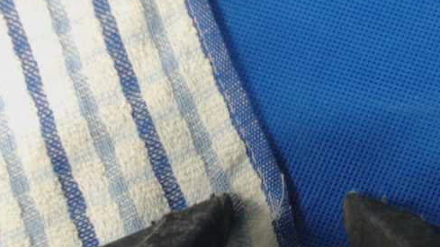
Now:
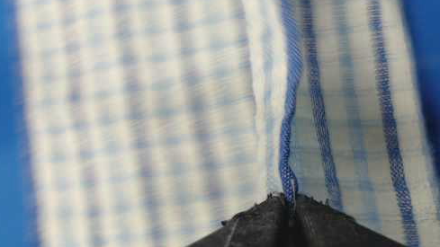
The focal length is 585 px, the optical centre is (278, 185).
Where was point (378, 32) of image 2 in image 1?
out of view
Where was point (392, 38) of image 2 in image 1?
out of view
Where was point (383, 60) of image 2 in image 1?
out of view
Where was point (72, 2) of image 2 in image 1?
out of view
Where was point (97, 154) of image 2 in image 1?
out of view
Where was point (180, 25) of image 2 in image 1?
out of view
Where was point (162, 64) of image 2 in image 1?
out of view
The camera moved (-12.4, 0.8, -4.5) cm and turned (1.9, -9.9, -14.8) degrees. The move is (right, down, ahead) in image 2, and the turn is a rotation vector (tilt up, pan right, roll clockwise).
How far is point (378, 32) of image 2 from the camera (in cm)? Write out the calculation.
Match in image 1: out of view, so can't triangulate
Depth ≈ 24.2 cm
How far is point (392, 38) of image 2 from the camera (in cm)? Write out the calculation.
Match in image 1: out of view, so can't triangulate
Depth ≈ 24.1 cm
